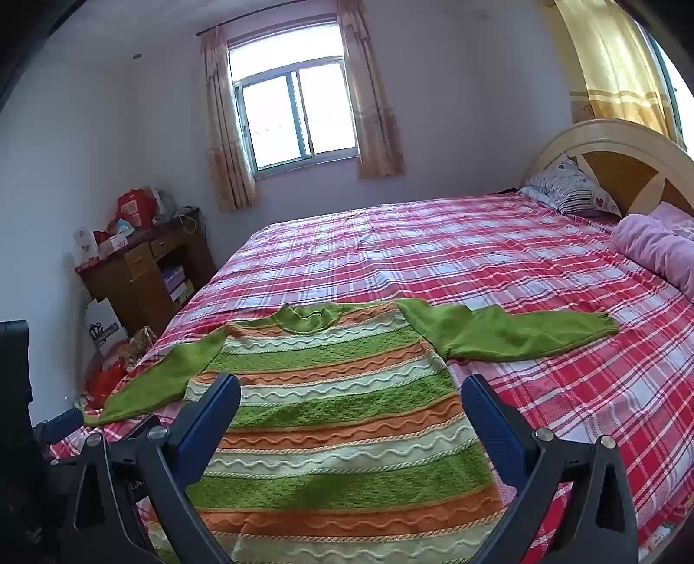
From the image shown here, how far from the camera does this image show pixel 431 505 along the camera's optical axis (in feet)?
0.608

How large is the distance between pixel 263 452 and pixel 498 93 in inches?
107.71

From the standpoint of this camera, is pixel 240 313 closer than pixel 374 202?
Yes

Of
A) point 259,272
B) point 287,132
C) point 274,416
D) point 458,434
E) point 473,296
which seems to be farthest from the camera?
point 287,132

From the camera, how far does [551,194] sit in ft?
3.280

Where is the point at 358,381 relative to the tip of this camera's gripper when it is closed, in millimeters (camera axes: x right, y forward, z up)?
(11, 215, -71)

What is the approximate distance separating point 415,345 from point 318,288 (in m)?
0.300

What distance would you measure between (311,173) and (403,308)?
1971mm

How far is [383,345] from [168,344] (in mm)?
462

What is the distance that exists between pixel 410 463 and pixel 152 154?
9.756 ft

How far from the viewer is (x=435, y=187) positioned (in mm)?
2085

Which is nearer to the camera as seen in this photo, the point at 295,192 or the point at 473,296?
the point at 473,296

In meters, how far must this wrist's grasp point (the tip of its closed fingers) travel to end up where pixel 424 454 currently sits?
0.177

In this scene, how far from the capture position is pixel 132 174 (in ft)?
5.630

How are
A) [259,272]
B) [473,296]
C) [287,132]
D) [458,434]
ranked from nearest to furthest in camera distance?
[458,434]
[473,296]
[259,272]
[287,132]

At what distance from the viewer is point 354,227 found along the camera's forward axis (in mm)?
1059

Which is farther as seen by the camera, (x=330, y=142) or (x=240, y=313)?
(x=330, y=142)

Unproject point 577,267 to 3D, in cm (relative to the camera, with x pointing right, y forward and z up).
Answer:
(57.2, 49.7, 8.0)

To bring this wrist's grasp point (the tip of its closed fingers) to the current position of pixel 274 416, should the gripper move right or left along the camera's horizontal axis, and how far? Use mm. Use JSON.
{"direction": "left", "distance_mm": 94}

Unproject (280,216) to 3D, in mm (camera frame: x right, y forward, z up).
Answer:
(-593, 2224, 720)

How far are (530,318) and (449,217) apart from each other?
725 millimetres

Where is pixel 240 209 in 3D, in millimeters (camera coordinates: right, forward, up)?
(-939, 2109, 775)

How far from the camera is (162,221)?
5.692ft

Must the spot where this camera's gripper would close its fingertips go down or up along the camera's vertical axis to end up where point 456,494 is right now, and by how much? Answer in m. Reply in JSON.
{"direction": "down", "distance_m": 0.144}

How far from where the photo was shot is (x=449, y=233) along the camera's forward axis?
2.724 ft

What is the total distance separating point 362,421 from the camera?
283mm

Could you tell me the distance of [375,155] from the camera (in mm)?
1918
